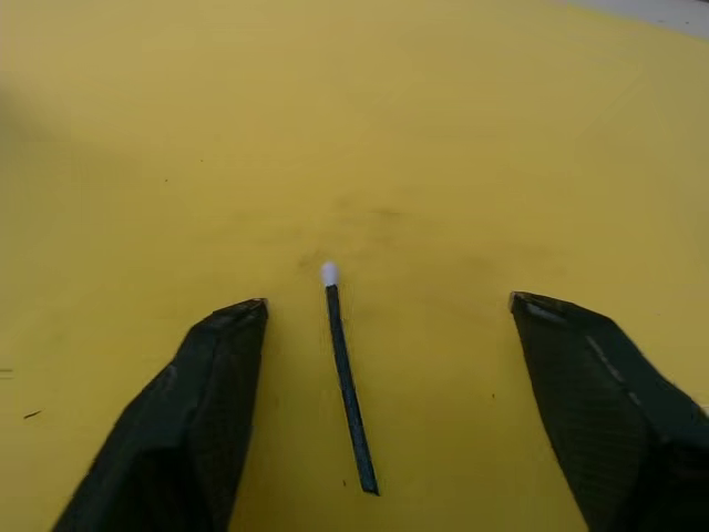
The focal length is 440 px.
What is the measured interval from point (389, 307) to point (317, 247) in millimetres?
28

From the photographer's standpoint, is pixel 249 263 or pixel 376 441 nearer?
pixel 376 441

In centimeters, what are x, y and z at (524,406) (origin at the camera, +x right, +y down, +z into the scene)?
(3.8, 3.3, 9.8)

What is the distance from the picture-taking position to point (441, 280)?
0.406ft

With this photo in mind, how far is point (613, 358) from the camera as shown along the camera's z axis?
2.66 inches

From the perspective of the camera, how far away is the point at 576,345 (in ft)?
0.24

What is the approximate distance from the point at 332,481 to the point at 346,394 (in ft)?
0.06

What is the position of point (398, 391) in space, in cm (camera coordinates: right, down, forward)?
(1.0, 3.0, 10.1)

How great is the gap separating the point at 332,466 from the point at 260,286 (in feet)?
0.16

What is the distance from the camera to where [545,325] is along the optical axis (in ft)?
0.29

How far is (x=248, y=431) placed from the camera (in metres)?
0.09

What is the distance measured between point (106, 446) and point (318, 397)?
0.152 feet

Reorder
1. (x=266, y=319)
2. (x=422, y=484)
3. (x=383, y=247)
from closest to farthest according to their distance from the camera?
(x=422, y=484)
(x=266, y=319)
(x=383, y=247)

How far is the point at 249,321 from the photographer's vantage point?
0.10 metres

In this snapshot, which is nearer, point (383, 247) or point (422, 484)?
point (422, 484)

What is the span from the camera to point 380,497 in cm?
8.6

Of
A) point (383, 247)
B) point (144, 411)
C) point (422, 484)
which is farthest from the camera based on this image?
point (383, 247)

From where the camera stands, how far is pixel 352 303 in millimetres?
116

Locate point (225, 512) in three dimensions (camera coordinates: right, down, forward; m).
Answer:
(-0.021, 0.041, 0.070)

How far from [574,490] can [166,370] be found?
0.231 feet

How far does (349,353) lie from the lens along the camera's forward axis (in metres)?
0.11

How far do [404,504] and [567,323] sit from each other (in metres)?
0.05

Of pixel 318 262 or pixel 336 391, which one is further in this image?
pixel 318 262
